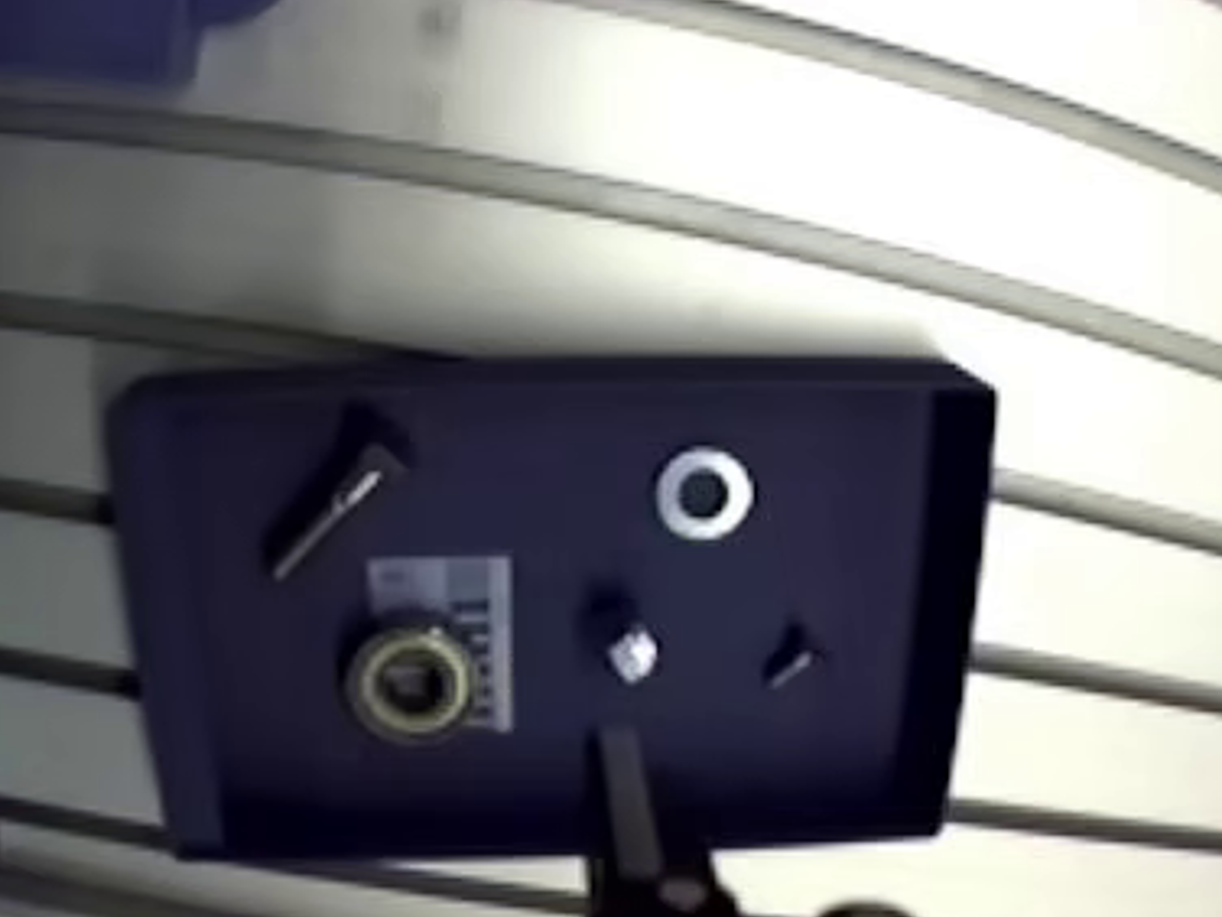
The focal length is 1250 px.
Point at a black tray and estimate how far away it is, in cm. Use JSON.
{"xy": [814, 762], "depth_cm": 34.0}
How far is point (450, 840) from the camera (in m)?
0.33
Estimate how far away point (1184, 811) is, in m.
0.36
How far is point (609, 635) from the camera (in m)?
0.31
